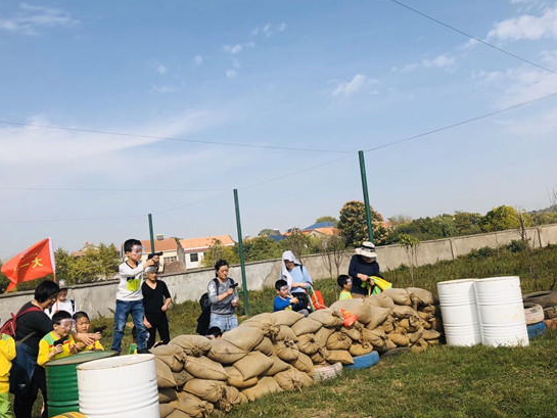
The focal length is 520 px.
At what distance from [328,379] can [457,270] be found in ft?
45.1

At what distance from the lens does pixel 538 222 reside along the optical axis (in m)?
32.5

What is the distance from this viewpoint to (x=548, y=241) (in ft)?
108

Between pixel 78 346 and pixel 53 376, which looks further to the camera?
pixel 78 346

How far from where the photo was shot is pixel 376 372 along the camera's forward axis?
6538 millimetres

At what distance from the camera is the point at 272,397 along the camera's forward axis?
5.79 metres

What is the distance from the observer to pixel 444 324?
25.4 feet

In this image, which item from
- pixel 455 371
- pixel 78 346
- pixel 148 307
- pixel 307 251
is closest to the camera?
pixel 78 346

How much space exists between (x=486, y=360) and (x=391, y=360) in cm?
125

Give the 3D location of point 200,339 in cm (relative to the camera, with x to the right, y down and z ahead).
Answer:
(-83, 141, 555)

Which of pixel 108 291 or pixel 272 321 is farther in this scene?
pixel 108 291

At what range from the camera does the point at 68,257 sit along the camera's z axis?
157 feet

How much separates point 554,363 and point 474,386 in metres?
1.23

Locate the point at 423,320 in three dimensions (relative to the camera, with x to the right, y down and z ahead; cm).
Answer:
(218, 168, 792)

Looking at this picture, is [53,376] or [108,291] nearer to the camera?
[53,376]

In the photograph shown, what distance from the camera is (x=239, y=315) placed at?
15.1 meters

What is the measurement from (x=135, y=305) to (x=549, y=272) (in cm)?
1185

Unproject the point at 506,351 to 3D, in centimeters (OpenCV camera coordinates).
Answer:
(288, 180, 670)

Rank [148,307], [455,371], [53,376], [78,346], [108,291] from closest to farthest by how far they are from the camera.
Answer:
[53,376], [78,346], [455,371], [148,307], [108,291]

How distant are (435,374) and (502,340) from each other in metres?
1.53

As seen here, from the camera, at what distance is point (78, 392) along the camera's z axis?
160 inches

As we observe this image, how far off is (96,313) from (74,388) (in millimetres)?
16555

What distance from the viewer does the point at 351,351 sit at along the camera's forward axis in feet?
22.8
